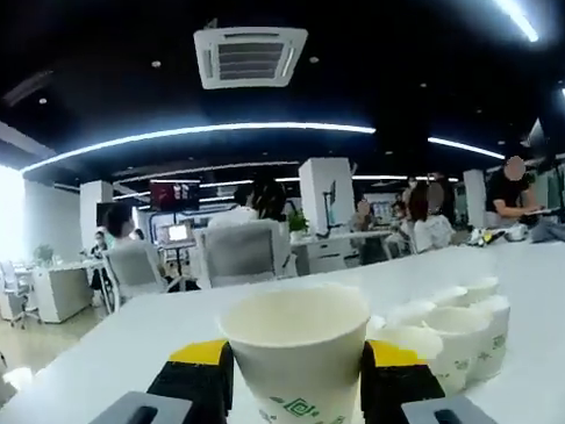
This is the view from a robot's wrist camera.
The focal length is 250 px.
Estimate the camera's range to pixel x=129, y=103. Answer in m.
roughly 2.64 m
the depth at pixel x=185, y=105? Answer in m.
roughly 3.02 m
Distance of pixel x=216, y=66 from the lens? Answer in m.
roughly 2.02 m
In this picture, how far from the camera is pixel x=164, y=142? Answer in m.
roughly 4.18 m
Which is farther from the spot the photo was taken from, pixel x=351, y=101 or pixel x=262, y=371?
pixel x=351, y=101
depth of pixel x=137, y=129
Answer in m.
roughly 3.36 m
